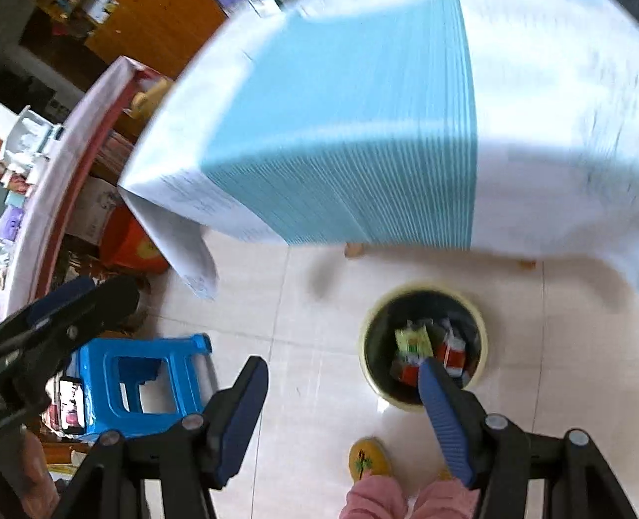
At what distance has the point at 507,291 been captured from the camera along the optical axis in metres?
0.660

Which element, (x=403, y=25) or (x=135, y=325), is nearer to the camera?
(x=403, y=25)

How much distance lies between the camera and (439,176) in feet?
0.610

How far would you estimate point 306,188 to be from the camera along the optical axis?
0.249 metres

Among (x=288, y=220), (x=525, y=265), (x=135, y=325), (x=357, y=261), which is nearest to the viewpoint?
(x=288, y=220)

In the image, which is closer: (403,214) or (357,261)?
(403,214)

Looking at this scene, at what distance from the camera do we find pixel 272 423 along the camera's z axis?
811 millimetres

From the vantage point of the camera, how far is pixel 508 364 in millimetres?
603

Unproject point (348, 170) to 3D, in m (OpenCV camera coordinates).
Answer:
(0.020, -0.064, 0.210)

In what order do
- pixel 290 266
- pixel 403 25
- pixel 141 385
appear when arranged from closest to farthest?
pixel 403 25 → pixel 290 266 → pixel 141 385

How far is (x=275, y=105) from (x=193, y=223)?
0.303m

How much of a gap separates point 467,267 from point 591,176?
2.128 ft

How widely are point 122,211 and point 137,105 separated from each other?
49.9cm

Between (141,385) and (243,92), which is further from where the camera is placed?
(141,385)

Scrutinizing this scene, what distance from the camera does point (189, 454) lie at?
6.5cm

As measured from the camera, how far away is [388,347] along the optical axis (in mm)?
643

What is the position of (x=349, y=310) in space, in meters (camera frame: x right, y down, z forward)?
(0.083, 0.142, 0.828)

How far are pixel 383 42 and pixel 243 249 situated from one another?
0.938 meters

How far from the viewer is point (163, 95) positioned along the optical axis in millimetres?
1142

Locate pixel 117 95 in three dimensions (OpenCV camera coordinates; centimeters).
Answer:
(-68.6, -56.3, 74.0)

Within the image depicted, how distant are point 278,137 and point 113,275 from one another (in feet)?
4.051

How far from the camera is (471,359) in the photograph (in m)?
0.565

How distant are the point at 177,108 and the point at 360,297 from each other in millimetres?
657
